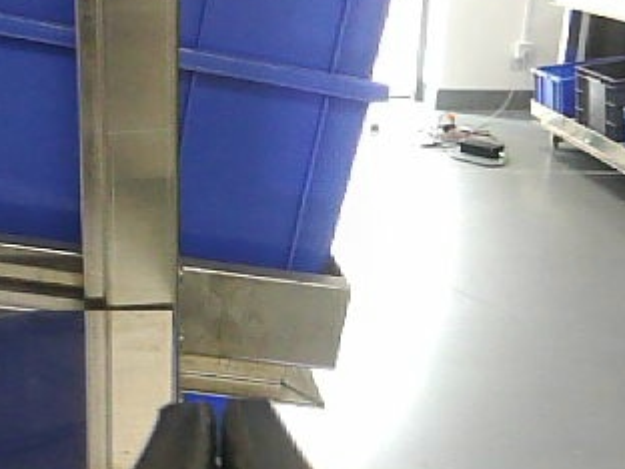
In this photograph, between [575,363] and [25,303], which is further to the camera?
[575,363]

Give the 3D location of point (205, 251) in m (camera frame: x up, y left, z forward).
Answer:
(-0.013, 0.082, 0.755)

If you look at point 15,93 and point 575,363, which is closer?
point 15,93

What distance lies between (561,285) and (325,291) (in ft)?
8.629

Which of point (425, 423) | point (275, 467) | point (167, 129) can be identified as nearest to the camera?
point (275, 467)

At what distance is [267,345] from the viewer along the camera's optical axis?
0.744 metres

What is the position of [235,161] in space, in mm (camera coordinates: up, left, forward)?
(55, 58, 742)

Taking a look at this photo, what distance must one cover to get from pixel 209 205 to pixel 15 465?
32.3 cm

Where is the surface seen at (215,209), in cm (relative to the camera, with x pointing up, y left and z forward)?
(1.9, 7.4, 75.0)

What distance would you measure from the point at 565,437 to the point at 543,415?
97 millimetres

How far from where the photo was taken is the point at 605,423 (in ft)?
7.960

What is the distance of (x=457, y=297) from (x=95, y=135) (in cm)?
256.5

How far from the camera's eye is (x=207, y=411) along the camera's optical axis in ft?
0.361

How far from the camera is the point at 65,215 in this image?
72.5cm

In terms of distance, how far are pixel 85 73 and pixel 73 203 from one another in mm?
141

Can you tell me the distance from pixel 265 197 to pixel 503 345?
2.150 m

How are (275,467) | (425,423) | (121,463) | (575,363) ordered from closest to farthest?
(275,467), (121,463), (425,423), (575,363)

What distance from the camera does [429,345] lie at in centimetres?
278.2

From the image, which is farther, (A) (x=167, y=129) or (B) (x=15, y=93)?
(B) (x=15, y=93)

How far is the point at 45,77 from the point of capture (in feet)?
2.260

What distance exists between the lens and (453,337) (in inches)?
111.97

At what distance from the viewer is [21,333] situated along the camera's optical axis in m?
0.605

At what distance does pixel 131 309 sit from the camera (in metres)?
0.660
